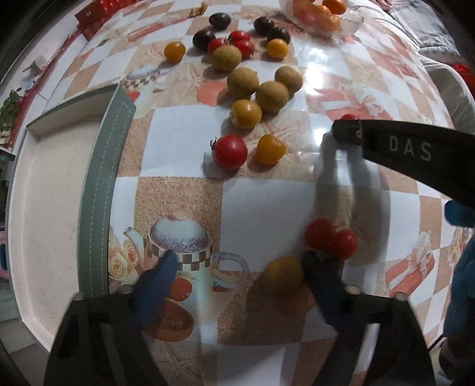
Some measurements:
the red tomato seen at (230, 149) how wide
Measure in inches.
Answer:
0.9 inches
Camera-to-red tomato seen at (230, 149) range?
A) 4.3 inches
B) 2.4 inches
C) 13.9 inches
D) 7.7 inches
Answer:
A
Guess how far the tan round fruit seen at (271, 94) is from the lens.
A) 9.4 inches
B) 2.1 inches
C) 4.5 inches
D) 19.7 inches
Answer:
C
